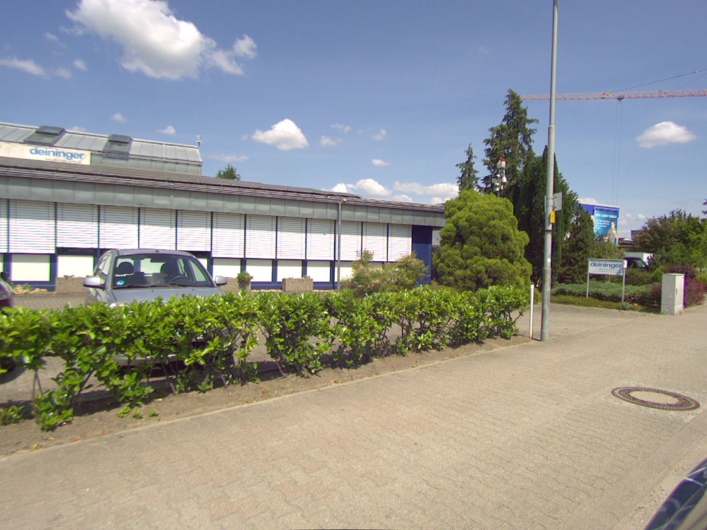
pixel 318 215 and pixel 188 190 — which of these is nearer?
pixel 188 190

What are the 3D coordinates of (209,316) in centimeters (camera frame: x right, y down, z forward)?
(-142, 48, 430)

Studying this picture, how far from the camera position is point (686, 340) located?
7903 mm

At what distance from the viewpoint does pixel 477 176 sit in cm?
2180

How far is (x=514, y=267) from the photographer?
14222 mm

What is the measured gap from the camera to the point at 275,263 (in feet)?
51.6

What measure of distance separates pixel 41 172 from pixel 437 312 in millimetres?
12002

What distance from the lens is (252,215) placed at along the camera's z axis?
15.2 m

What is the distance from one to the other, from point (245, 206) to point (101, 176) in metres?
4.30

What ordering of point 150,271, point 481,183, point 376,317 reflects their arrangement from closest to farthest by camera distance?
1. point 376,317
2. point 150,271
3. point 481,183

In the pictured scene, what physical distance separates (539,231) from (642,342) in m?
8.22

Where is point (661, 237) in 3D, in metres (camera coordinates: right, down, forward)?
(25.14, -2.19, 36.26)

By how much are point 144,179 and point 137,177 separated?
22 cm

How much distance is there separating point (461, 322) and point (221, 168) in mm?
57514

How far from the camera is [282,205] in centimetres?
1528

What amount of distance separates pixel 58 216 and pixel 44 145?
8.62 metres

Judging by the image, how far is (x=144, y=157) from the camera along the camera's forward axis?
20.7 metres

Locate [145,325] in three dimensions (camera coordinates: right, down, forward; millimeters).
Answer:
(-1926, 536, 4031)

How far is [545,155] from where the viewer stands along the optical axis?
16.4 meters

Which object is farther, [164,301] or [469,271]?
[469,271]

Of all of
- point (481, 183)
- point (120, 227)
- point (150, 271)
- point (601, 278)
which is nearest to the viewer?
point (150, 271)

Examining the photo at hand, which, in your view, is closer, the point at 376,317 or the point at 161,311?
the point at 161,311

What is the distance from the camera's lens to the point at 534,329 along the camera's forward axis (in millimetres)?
9082
